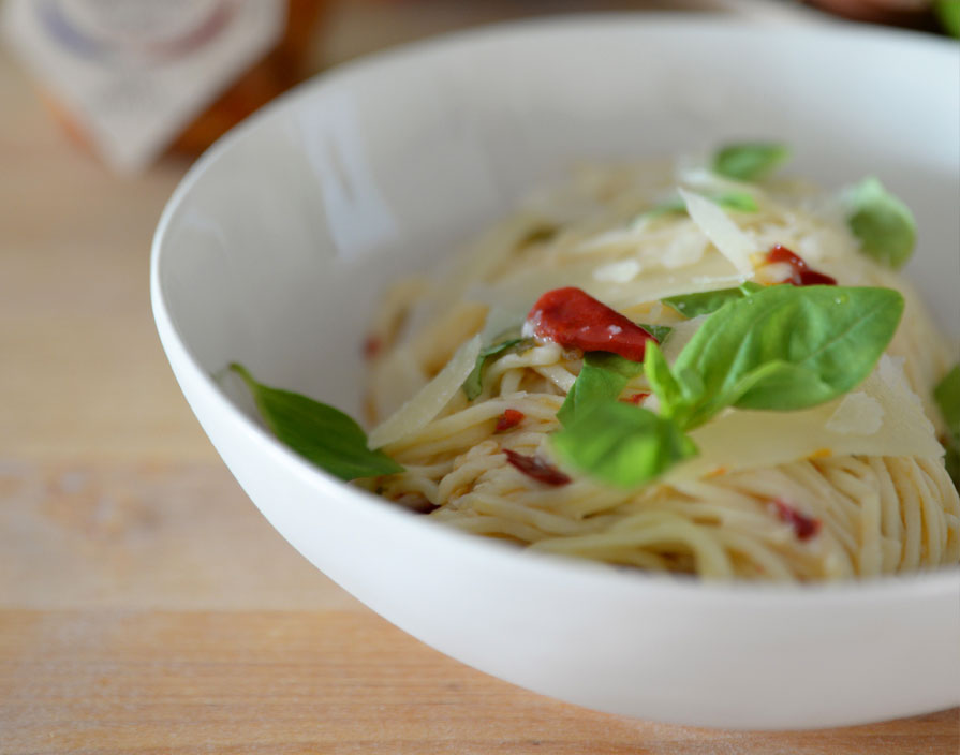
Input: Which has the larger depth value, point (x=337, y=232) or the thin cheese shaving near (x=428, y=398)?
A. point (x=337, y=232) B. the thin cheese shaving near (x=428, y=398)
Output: A
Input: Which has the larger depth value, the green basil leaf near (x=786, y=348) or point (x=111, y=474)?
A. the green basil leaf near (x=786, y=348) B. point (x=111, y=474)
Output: B
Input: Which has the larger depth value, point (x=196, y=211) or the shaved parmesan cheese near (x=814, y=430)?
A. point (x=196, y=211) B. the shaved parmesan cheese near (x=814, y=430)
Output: A
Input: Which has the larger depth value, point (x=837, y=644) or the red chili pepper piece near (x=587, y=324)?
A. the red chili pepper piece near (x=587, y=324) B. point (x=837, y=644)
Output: A
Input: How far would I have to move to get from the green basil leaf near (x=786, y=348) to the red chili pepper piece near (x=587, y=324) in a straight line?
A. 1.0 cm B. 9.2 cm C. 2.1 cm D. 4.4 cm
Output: D
